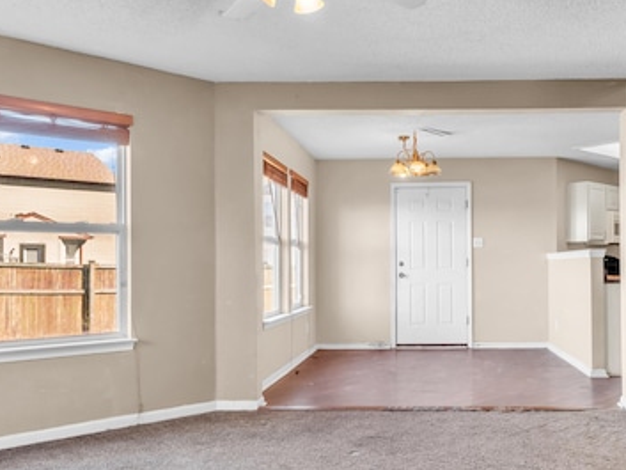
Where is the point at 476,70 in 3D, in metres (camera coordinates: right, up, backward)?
(1.11, 1.10, -4.00)

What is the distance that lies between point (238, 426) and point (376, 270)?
3.77 meters

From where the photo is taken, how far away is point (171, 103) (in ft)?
14.4

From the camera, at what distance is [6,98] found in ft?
12.7

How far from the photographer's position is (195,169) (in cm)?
446

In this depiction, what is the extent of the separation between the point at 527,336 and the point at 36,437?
529cm

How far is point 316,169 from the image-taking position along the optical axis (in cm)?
756

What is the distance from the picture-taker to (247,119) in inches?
178

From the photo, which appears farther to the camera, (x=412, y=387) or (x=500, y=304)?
(x=500, y=304)

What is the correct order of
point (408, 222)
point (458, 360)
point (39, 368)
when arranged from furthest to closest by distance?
point (408, 222), point (458, 360), point (39, 368)

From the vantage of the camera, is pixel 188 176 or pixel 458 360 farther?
pixel 458 360

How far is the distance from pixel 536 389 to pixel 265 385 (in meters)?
2.25

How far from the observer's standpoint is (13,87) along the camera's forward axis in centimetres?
390

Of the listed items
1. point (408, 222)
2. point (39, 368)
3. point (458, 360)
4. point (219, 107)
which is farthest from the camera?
point (408, 222)

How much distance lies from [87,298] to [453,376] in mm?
3048

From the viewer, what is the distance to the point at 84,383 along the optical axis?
398cm

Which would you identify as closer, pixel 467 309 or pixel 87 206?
pixel 87 206

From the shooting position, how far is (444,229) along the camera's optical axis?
7279mm

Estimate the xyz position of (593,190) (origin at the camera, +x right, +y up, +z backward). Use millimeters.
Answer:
(3383, 544, -6867)

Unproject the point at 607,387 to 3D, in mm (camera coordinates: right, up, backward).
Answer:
(2416, -1252, -4552)

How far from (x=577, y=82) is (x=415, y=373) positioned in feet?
9.57

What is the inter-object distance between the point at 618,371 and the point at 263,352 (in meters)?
3.16

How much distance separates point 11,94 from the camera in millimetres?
3884
